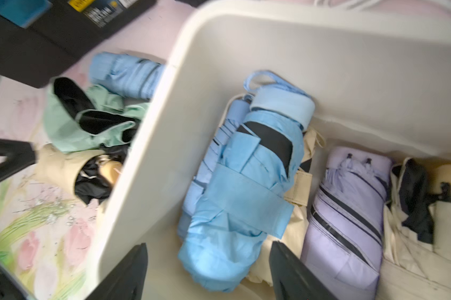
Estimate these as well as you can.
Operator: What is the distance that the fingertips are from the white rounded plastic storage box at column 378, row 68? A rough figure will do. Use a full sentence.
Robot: The distance from the fingertips to the white rounded plastic storage box at column 378, row 68 is 0.14 m.
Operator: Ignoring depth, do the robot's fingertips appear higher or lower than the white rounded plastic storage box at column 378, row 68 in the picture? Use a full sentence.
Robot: The robot's fingertips are lower in the picture.
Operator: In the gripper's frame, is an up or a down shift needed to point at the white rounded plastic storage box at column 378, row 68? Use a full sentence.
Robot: For pointing at the white rounded plastic storage box at column 378, row 68, the required vertical shift in the gripper frame is up.
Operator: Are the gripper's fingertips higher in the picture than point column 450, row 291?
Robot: Yes.
